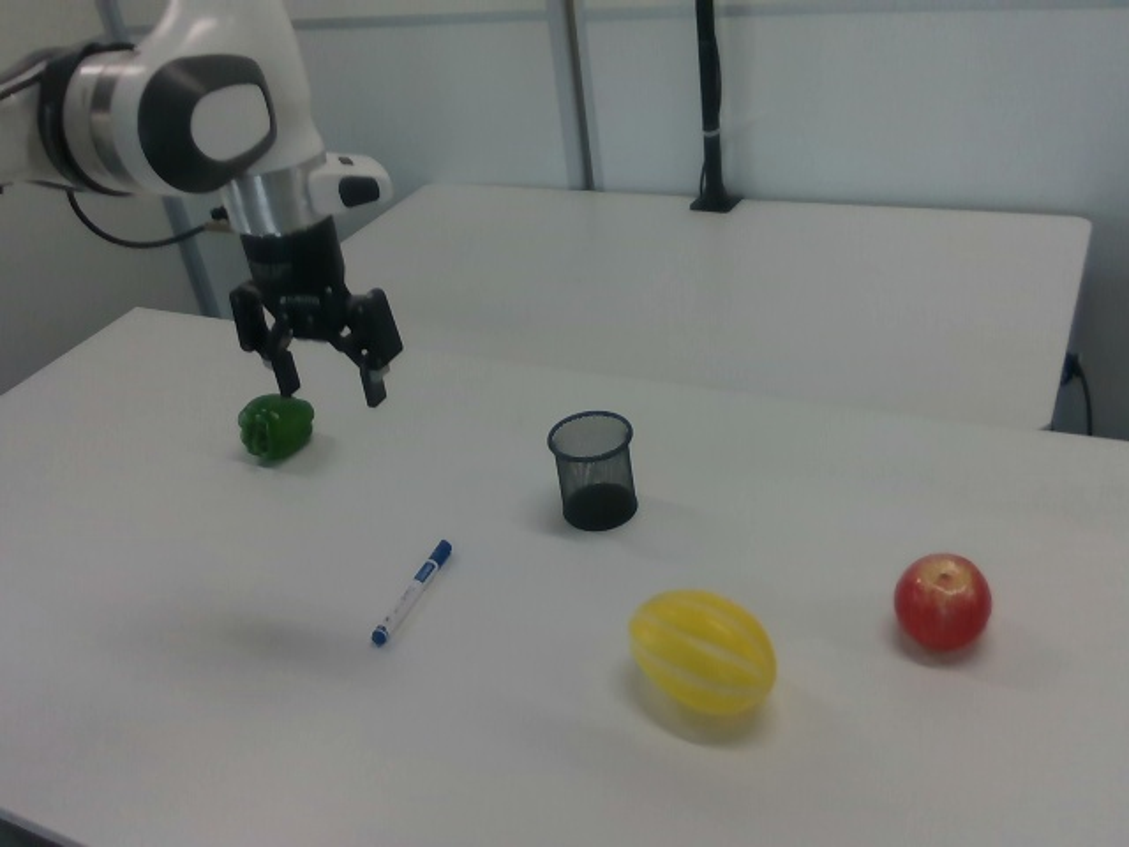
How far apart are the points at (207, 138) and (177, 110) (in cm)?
2.7
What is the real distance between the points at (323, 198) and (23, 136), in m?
0.209
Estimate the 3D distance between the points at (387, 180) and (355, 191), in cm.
2.7
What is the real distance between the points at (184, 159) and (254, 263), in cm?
15.1
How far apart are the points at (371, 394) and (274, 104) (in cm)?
25.2
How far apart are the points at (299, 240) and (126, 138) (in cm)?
16.4
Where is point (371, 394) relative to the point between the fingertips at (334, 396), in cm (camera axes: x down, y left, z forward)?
-0.1, -3.9, -3.3
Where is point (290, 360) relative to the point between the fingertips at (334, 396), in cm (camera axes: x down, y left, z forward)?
-3.2, 4.1, 0.8
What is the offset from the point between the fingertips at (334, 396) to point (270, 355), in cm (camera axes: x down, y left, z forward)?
-3.5, 5.3, -1.3
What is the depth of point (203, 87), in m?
0.711
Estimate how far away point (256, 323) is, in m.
0.938
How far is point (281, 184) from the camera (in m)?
0.810
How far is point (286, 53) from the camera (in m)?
0.784
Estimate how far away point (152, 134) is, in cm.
69.9
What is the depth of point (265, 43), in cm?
76.7
